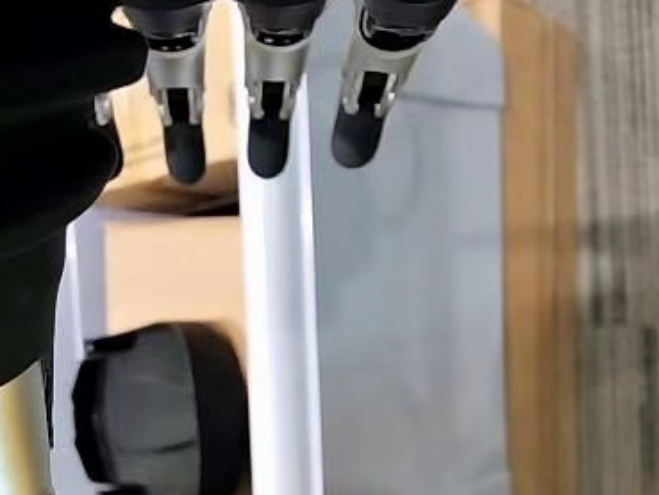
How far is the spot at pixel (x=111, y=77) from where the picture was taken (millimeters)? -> I'd estimate 58 mm.
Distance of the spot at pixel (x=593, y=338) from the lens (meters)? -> 0.608 m.
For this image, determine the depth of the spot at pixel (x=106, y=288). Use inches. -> Looks like 20.0 in.
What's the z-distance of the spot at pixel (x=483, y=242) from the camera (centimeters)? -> Approximately 44.3 cm.
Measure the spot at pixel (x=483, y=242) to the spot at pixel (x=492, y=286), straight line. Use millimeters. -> Approximately 38 mm.
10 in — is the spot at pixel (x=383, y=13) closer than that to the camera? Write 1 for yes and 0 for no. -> 1
